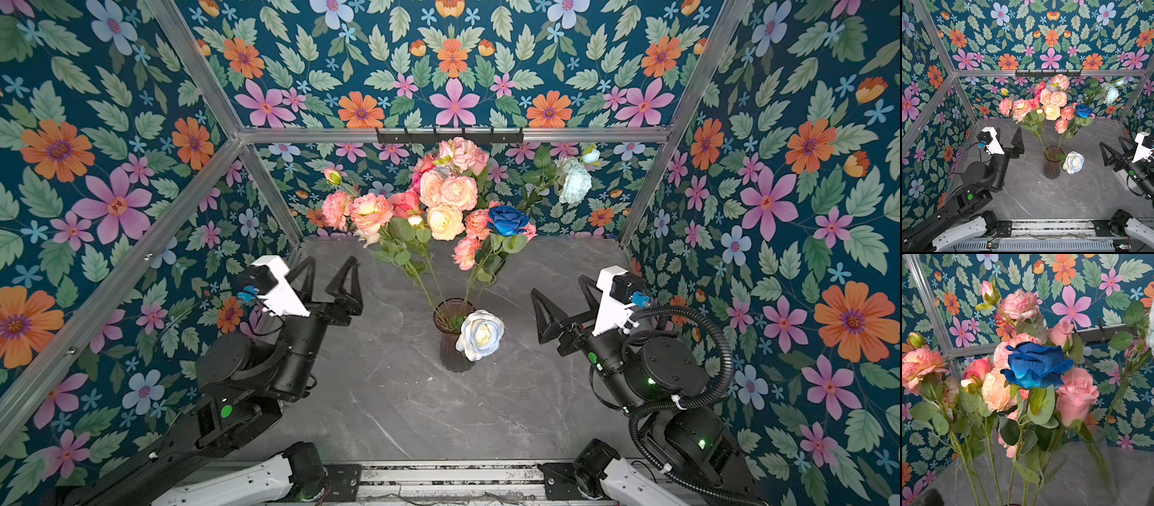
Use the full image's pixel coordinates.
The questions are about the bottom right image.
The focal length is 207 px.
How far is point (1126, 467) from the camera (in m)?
0.657
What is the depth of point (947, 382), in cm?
39.3
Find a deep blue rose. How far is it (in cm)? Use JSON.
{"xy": [1035, 366], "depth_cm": 19.0}
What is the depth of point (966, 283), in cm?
76.6
